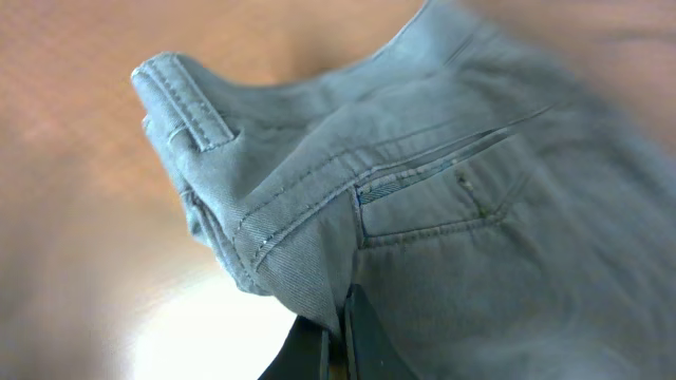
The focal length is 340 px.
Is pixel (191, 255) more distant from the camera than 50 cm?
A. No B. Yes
A

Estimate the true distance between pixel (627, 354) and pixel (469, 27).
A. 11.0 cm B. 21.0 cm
B

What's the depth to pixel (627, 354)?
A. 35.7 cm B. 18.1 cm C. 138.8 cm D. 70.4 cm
B

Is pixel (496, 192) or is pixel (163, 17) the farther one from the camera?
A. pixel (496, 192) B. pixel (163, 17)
B

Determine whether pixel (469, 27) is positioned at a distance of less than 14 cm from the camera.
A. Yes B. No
B

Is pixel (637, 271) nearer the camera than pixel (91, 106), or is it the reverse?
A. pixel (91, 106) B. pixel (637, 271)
B

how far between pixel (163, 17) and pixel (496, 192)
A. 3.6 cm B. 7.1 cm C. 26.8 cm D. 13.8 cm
C

